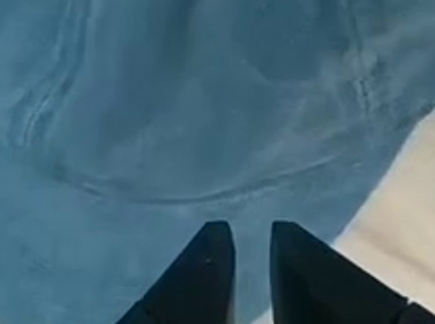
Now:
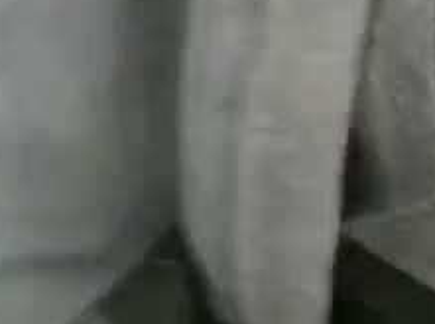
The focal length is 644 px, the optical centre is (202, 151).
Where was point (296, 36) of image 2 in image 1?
out of view
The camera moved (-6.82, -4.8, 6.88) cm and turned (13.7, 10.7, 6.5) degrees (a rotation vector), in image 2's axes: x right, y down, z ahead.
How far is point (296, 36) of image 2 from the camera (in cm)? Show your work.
In image 1: out of view, so can't triangulate
Depth ≈ 8.3 cm
